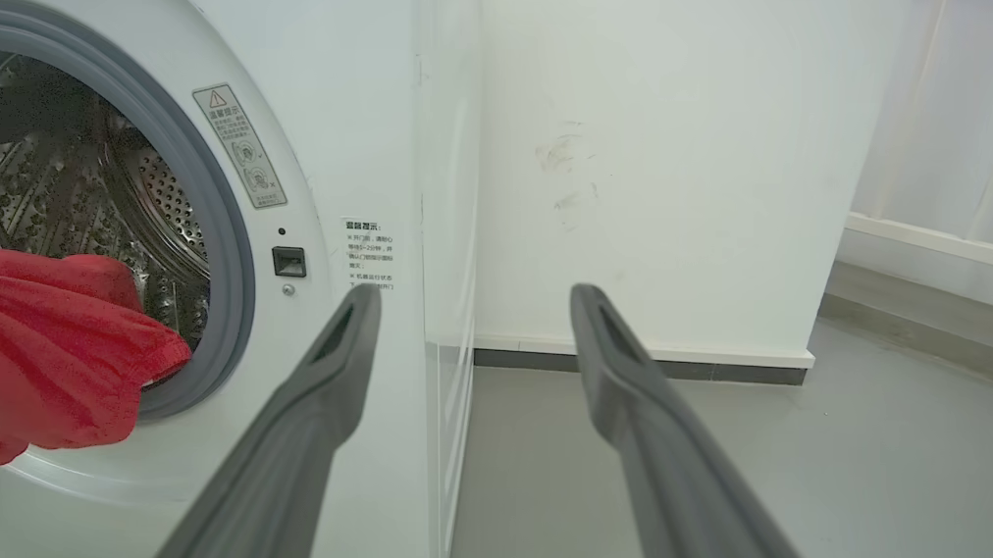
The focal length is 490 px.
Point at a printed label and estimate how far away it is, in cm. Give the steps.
Position in the image: (216, 98)
Edge pixels: (210, 88), (275, 205)
Apparent span = √((275 − 210)² + (205 − 88)²) = 134 px
Physical span ≈ 8.2 cm
Distance = focal length × physical span / apparent span = 490 × 8.2 / 134 = 30.0 cm
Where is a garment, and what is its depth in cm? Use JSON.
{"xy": [45, 348], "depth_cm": 30.6}
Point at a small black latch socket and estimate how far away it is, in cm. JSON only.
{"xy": [289, 255], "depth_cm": 34.4}
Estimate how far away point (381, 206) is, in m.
0.30
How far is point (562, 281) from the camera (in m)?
0.97
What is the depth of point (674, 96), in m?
0.82
